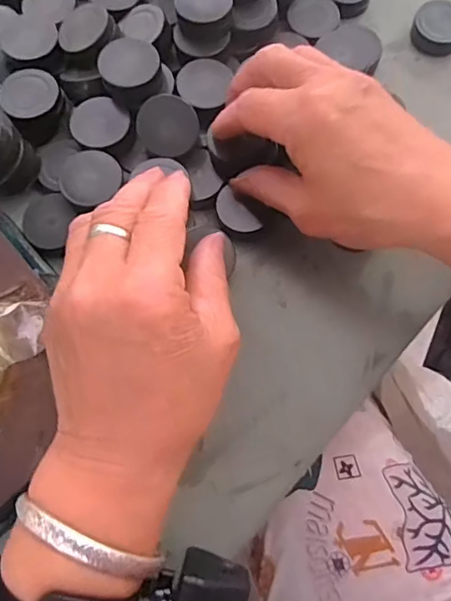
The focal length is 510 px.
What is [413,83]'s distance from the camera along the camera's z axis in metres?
0.305

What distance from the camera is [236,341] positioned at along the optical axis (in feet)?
0.711

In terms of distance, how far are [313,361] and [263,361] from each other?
0.088ft

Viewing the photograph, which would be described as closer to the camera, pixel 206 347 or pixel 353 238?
pixel 206 347

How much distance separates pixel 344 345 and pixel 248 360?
52 mm

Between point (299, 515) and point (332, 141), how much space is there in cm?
22.1

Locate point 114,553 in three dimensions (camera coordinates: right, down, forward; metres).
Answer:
(-0.038, 0.089, 0.184)

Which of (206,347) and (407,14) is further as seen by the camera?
(407,14)

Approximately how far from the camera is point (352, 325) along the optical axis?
0.271 meters

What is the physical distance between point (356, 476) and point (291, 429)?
7.4 centimetres

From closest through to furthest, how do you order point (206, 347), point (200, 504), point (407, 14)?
1. point (206, 347)
2. point (200, 504)
3. point (407, 14)

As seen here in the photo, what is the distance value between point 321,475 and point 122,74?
0.840 ft

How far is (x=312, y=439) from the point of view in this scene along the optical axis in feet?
0.838

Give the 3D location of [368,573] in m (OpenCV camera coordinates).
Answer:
(0.086, 0.161, 0.293)

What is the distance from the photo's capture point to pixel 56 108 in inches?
11.77

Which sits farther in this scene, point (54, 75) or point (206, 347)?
point (54, 75)

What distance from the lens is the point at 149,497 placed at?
0.193 m

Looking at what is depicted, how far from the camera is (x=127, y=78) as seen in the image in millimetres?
282

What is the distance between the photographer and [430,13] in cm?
30.4

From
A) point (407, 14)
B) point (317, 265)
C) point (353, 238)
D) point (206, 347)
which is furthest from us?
point (407, 14)

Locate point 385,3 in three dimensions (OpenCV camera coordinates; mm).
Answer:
(107, -197, 325)

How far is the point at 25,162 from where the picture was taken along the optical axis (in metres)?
0.292
